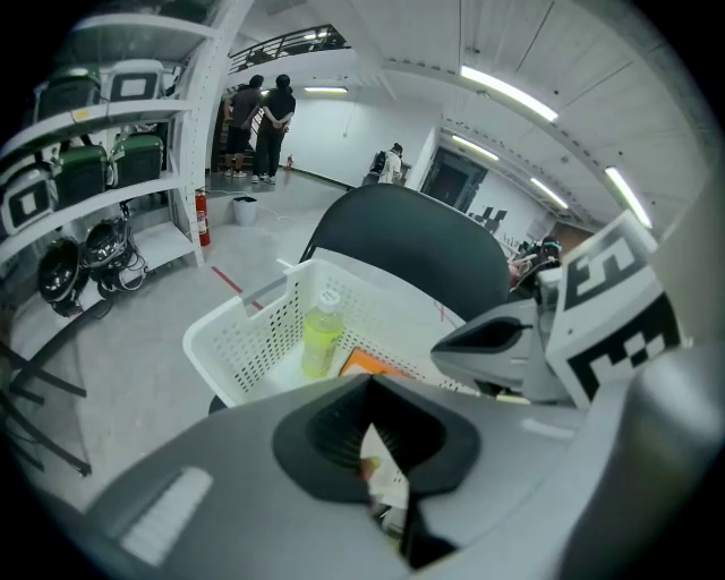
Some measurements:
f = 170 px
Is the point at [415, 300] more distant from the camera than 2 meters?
no
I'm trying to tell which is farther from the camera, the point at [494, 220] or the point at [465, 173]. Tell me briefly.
The point at [465, 173] is the more distant one.
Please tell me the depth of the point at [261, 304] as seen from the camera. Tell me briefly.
Close to 0.90 meters.
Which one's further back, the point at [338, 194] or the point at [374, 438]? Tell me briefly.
I'd go with the point at [338, 194].
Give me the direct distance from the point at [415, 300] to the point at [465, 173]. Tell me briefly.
Roughly 5.70 meters in a straight line.
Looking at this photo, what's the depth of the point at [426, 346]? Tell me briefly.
Looks like 0.30 meters.
